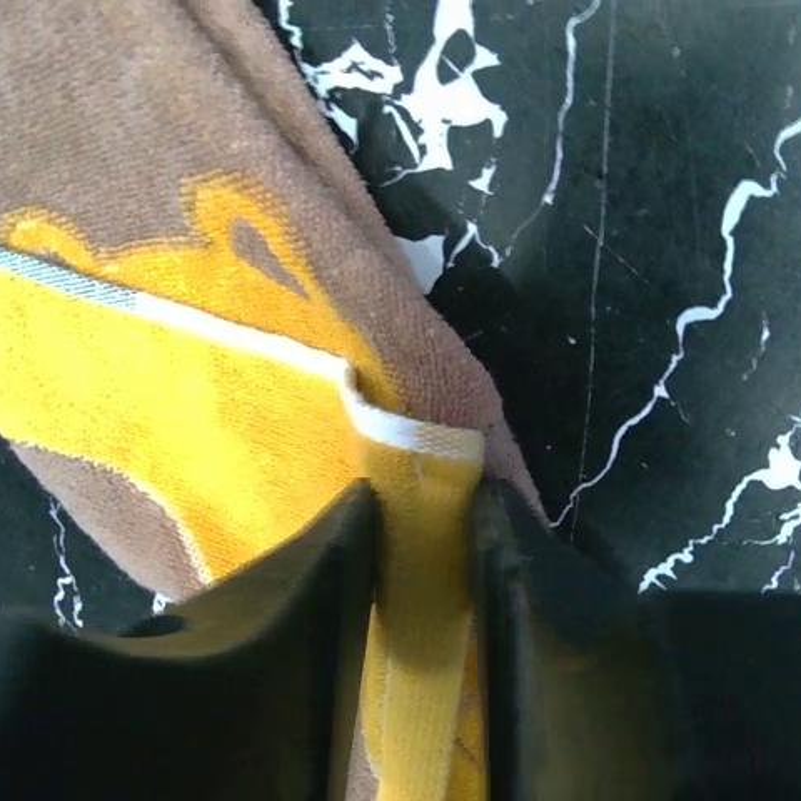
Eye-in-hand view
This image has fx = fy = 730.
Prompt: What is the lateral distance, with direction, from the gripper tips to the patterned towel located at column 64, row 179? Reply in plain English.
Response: Just about 81 mm left.

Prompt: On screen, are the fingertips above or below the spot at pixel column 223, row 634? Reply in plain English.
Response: In the picture, the fingertips are above the spot at pixel column 223, row 634.

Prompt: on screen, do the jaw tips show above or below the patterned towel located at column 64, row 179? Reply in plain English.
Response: In the shot, the jaw tips are below the patterned towel located at column 64, row 179.

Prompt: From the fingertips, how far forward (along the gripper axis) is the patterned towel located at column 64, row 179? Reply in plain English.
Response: The patterned towel located at column 64, row 179: 63 mm.

